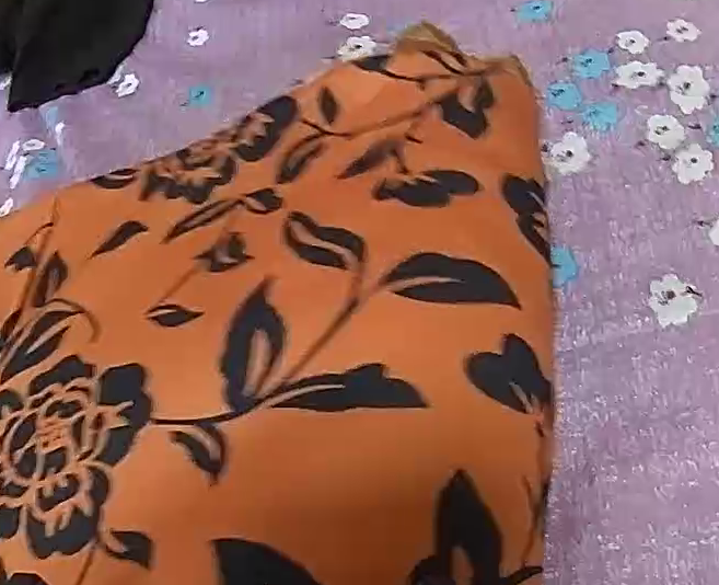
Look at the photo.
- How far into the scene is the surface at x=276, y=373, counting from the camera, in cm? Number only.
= 17.3
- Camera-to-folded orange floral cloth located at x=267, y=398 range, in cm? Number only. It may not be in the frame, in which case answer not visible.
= 16.8
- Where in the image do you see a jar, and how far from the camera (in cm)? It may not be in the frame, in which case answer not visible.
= not visible
